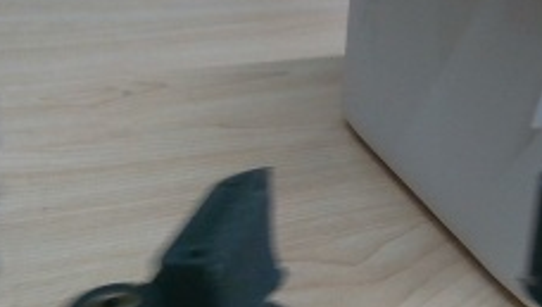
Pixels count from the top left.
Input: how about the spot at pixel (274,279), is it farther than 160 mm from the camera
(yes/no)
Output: no
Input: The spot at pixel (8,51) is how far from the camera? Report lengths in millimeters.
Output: 336 mm
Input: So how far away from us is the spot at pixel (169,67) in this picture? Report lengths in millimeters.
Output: 327 mm
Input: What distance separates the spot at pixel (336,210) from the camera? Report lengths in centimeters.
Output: 21.7 cm
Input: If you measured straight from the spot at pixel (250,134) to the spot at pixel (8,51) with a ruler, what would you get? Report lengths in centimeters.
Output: 16.6 cm
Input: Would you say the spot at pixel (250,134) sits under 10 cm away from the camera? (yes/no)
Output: no
